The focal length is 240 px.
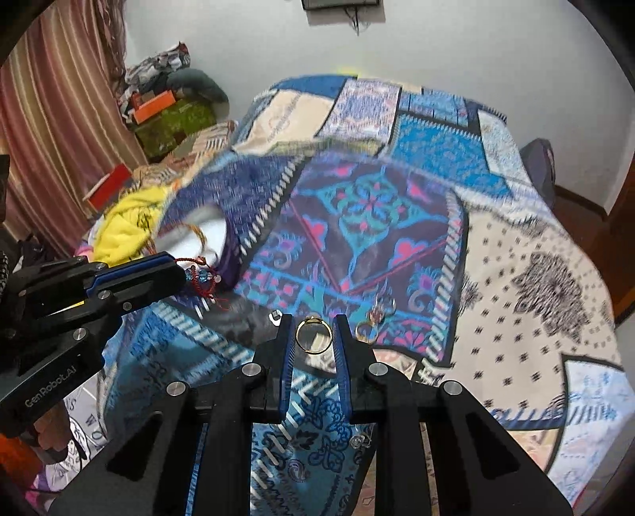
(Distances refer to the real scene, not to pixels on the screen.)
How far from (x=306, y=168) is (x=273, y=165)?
0.153 feet

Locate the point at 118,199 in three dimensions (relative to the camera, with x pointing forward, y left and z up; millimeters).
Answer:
(733, 759, 250)

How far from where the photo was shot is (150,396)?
15.4 centimetres

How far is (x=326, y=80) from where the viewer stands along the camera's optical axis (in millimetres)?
591

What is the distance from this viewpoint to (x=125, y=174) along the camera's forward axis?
922mm

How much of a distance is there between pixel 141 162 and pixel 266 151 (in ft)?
5.108

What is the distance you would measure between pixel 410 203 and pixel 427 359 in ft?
0.517

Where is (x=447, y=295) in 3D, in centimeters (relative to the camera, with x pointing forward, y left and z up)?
(19.3, -12.4, -2.9)

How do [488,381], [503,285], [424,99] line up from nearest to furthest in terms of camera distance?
[488,381], [503,285], [424,99]

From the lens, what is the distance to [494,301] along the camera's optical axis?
0.172 m

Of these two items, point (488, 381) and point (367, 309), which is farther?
point (367, 309)

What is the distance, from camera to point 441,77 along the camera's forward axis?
87.4cm

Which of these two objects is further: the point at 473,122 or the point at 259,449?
the point at 473,122

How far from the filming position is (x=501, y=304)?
164 millimetres

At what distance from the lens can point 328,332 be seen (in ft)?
0.621

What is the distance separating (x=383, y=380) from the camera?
0.071m

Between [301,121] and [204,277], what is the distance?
0.501 m
